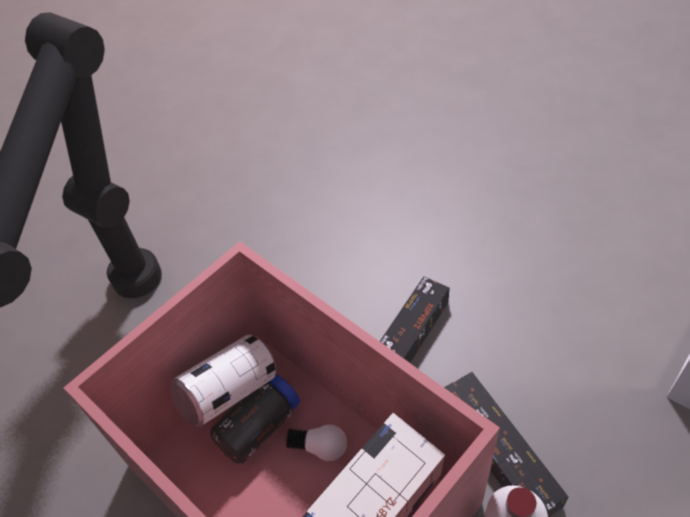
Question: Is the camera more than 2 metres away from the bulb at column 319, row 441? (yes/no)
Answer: no

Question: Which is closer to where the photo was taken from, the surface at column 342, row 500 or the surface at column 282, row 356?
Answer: the surface at column 342, row 500

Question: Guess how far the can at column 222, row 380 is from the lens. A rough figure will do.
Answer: 0.85 metres

